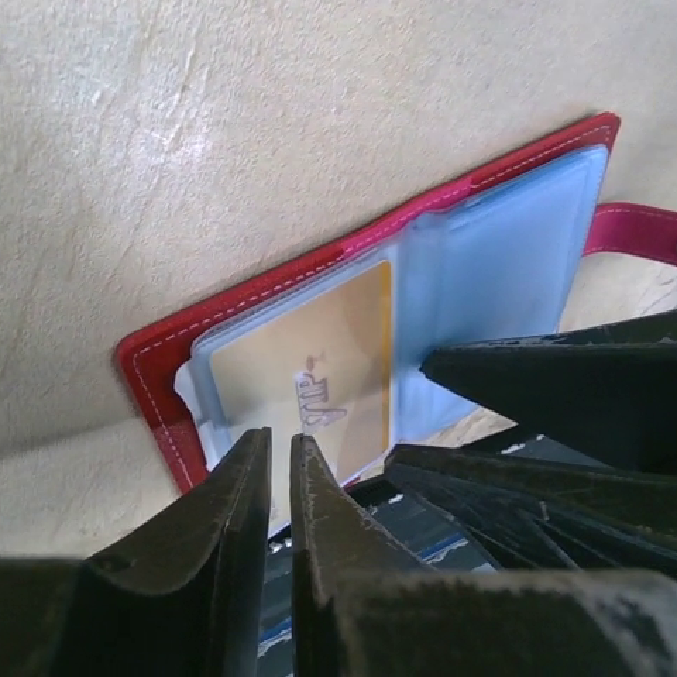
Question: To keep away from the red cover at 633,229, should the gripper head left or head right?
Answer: Left

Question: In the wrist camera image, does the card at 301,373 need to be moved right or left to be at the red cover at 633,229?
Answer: Right

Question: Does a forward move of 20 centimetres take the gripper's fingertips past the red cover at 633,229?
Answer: Yes

